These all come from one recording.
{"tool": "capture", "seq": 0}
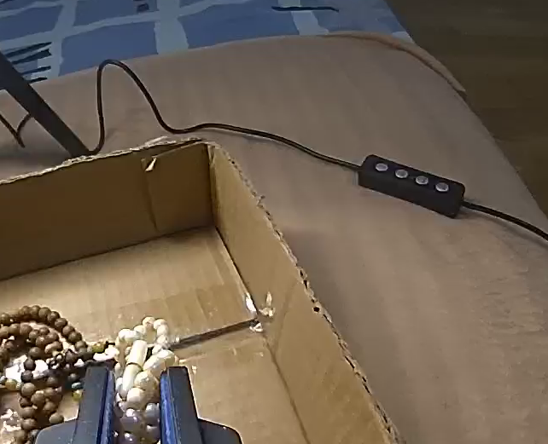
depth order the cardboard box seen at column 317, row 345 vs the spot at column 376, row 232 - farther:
the spot at column 376, row 232
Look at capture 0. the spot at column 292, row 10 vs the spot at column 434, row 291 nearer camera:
the spot at column 434, row 291
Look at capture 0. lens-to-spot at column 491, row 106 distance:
40.9 inches
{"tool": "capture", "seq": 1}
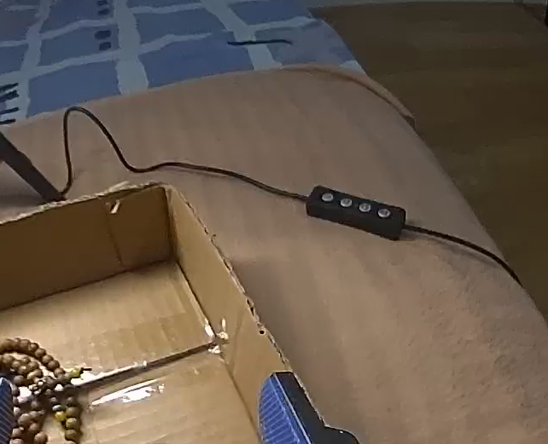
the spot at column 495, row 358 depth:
11.0 inches
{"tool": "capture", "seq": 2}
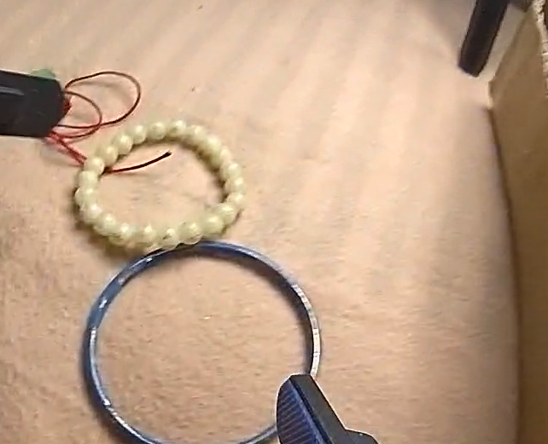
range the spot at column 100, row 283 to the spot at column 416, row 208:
4.6 inches
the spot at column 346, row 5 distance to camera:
10.7 inches
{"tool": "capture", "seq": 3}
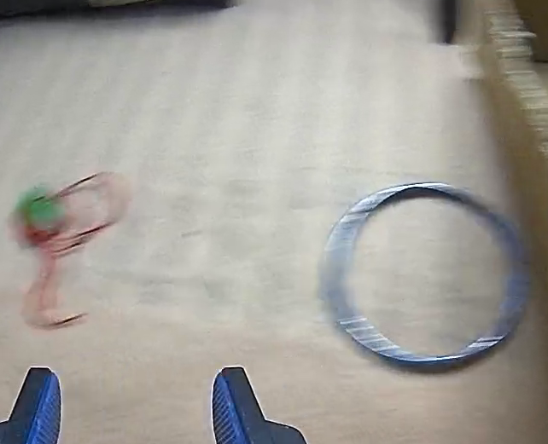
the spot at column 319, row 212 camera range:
7.8 inches
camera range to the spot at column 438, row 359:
6.3 inches
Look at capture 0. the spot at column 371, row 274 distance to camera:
11.2 inches
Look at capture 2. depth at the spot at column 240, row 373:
5.9 inches
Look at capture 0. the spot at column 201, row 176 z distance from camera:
11.1 inches
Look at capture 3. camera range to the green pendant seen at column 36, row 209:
8.5 inches
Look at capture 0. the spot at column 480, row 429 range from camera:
8.5 inches
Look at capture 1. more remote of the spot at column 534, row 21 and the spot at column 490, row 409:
the spot at column 534, row 21
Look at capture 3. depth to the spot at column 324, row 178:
8.1 inches
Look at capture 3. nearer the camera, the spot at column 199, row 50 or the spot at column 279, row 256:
the spot at column 279, row 256
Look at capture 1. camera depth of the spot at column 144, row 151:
17.2 inches
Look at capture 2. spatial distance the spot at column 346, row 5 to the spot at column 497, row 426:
8.6 inches
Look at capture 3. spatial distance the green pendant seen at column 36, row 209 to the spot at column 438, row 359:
6.9 inches
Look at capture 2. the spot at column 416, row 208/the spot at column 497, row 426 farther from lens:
the spot at column 416, row 208
